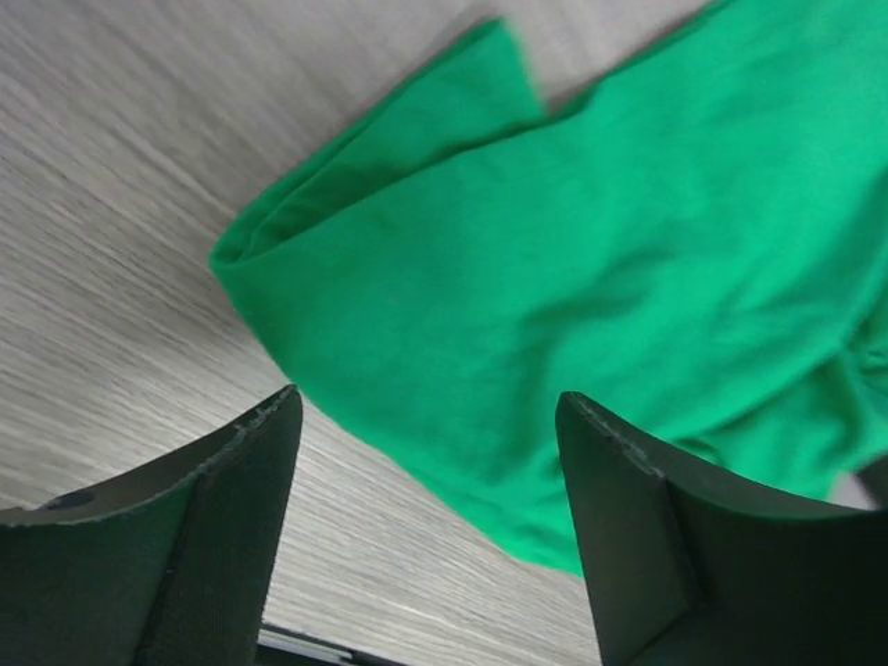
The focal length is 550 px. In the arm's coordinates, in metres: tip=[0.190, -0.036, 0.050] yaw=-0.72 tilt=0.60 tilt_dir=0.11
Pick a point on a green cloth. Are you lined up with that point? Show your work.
Green cloth: at (663, 249)
Going straight down, the gripper lands at: (384, 345)
Error right in the picture ≈ 0.119 m
Error up in the picture ≈ 0.019 m
Picture right, in the arm's axes = (cos(yaw), sin(yaw)) = (cos(-0.72), sin(-0.72)) = (0.752, -0.659)
Picture up, in the arm's axes = (-sin(yaw), cos(yaw)) = (0.659, 0.752)
Move = error right · picture right + error up · picture up = 0.119 · (0.752, -0.659) + 0.019 · (0.659, 0.752) = (0.102, -0.064) m
New position = tip + move = (0.190, -0.036) + (0.102, -0.064) = (0.292, -0.100) m
Length of the move = √(0.102² + (-0.064)²) = 0.120 m
Lined up (within 0.02 m)? 0.120 ≥ 0.02, so no
